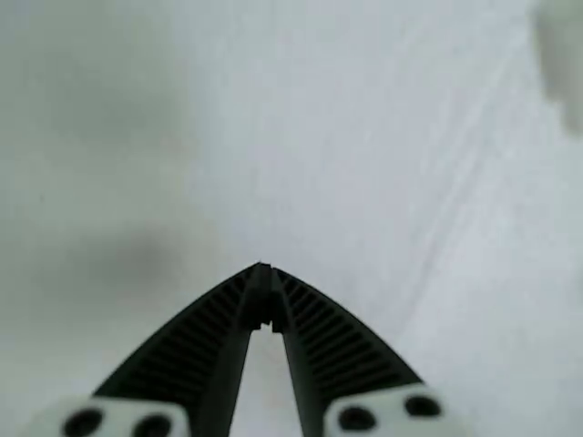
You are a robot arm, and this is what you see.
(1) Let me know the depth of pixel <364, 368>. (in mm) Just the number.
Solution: 87
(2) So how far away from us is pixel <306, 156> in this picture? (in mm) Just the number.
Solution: 164
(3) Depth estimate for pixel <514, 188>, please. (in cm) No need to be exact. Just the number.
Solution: 17
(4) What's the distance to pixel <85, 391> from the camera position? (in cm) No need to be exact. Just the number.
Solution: 21
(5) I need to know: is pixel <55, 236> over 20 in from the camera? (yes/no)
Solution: no
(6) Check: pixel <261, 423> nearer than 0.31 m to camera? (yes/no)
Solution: yes
